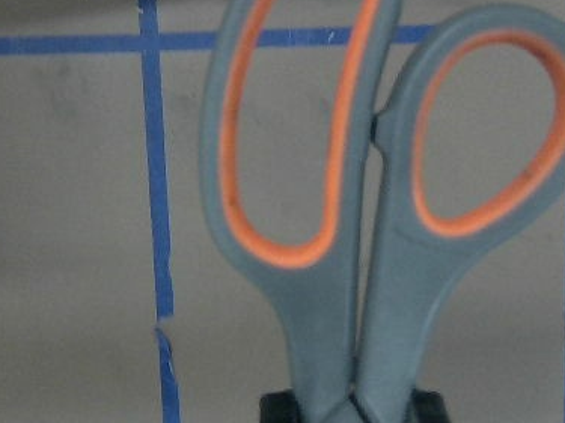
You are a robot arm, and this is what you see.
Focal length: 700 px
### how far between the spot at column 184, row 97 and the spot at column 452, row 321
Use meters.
~0.201 m

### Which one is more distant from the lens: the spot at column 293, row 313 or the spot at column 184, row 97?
the spot at column 184, row 97

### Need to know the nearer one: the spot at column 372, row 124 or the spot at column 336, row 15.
the spot at column 372, row 124

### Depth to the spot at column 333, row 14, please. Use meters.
~0.381 m

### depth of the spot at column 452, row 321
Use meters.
~0.410 m

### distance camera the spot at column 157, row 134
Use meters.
~0.390 m

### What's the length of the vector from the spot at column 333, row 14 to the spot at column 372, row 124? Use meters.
~0.258 m

